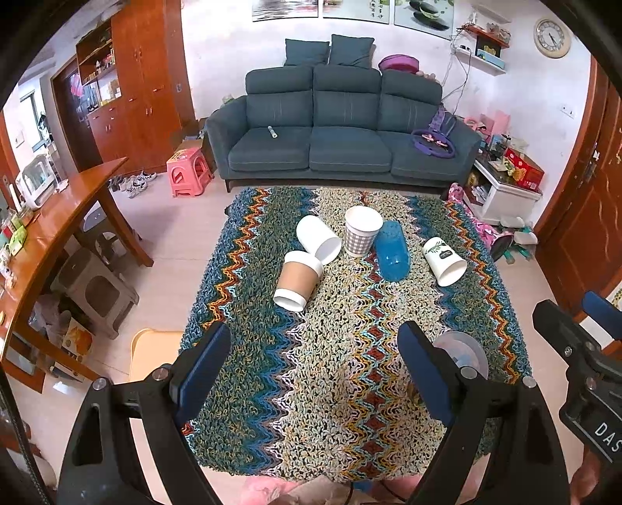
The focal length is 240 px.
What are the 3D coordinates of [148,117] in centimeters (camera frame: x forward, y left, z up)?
(161.0, 159.0, 138.2)

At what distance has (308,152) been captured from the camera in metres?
1.491

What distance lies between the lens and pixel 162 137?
1795 mm

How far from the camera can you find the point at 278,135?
165.1 cm

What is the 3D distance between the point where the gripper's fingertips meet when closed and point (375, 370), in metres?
0.254

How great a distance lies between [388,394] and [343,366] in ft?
0.268

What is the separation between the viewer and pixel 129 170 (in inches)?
79.64

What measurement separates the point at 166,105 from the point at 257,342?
232.8cm

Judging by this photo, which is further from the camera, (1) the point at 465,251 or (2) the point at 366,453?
(1) the point at 465,251

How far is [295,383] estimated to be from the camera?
12.37 inches

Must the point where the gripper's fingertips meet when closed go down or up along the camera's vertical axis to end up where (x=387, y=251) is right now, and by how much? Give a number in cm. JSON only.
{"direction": "up", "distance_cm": 4.9}

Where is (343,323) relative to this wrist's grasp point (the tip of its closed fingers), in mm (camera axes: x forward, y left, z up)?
(251, -51, -69)

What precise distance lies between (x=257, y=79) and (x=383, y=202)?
5.785 feet

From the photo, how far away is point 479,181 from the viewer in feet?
5.209

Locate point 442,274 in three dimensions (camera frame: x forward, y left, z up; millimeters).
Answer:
(430, -263, -30)

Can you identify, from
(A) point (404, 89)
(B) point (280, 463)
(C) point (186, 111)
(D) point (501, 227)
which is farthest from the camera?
(C) point (186, 111)

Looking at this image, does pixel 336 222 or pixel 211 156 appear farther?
pixel 211 156

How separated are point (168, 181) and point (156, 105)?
2.631 feet

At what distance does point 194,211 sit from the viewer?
163.7cm

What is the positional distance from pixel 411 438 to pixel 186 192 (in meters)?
2.080

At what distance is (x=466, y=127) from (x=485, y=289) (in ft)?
5.418

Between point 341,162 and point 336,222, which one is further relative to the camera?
point 341,162

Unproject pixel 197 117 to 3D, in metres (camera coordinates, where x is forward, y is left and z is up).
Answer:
(1.958, 1.194, 1.482)

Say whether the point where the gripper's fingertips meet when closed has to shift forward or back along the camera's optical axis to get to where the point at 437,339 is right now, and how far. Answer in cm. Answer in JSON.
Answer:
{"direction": "forward", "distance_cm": 11.5}

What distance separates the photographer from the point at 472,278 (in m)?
0.436

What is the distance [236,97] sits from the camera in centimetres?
181.8

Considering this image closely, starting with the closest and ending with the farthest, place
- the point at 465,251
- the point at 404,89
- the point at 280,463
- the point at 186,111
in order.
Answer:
1. the point at 280,463
2. the point at 465,251
3. the point at 404,89
4. the point at 186,111
